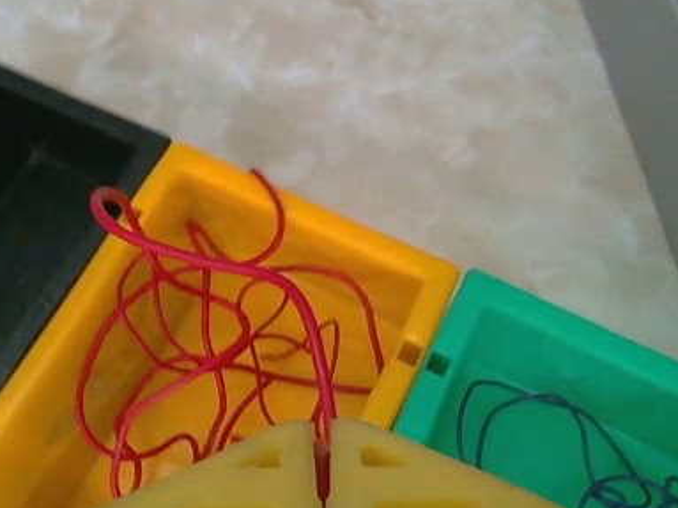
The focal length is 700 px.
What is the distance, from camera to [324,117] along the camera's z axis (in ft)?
1.161

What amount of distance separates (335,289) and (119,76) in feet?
0.602

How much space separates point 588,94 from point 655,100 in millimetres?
51

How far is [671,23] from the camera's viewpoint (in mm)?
269

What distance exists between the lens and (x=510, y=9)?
368 millimetres

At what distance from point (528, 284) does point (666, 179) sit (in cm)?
7.4

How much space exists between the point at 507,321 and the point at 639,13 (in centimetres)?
16.0

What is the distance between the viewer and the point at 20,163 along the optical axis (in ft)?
1.150

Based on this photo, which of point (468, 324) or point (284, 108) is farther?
point (284, 108)

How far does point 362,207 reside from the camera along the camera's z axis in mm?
334

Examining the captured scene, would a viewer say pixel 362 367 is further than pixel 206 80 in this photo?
No

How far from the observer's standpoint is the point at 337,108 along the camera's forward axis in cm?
35.5

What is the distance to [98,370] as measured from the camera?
0.855 ft

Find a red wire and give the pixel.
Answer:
(209, 278)

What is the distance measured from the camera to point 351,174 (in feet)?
1.119

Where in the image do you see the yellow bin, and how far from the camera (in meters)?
(356, 239), 0.245 meters

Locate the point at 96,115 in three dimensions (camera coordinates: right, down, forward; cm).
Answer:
(-9.7, -5.5, 27.2)

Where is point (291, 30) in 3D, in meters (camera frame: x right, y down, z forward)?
(-0.026, -0.123, 0.376)

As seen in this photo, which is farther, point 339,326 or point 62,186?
point 62,186
